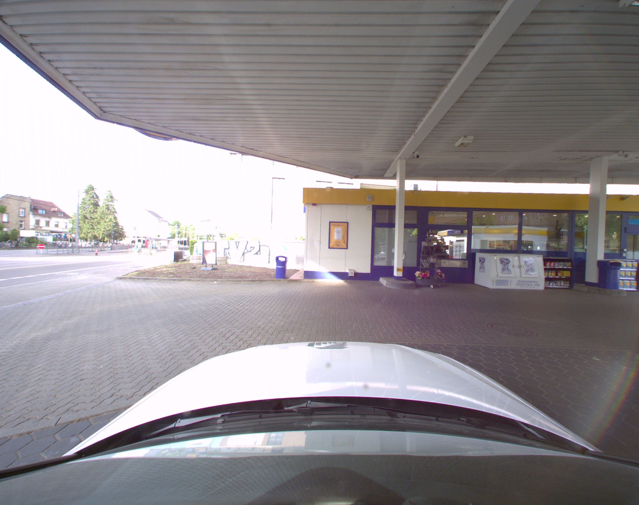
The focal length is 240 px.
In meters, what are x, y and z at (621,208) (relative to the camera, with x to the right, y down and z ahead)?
(11.05, -1.57, 8.89)

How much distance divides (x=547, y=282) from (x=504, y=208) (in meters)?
2.99

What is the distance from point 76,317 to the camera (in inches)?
213

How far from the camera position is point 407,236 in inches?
369

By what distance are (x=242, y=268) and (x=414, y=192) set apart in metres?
10.6

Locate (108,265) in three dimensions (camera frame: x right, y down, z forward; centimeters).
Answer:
(-1707, 110, 1889)

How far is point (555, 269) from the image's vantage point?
8.76m

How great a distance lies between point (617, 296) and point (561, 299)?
2.25 m

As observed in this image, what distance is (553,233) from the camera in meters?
13.5

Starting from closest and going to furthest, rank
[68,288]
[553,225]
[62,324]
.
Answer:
[62,324] → [68,288] → [553,225]

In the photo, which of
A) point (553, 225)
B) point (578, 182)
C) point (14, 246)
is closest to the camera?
point (578, 182)

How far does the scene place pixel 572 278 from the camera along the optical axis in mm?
8596

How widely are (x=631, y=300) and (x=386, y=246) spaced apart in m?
7.04

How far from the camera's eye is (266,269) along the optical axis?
1418cm

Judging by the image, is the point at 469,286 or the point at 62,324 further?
the point at 469,286

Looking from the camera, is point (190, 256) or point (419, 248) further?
point (190, 256)

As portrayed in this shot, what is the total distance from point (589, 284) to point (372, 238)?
25.0 ft

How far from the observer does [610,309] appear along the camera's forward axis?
6.06 m

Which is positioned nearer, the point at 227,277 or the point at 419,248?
the point at 419,248

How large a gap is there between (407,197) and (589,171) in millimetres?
6197

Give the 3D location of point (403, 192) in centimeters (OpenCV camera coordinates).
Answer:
(279, -203, 836)

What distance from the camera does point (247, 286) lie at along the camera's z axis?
8729 millimetres

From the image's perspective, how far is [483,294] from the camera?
7342mm
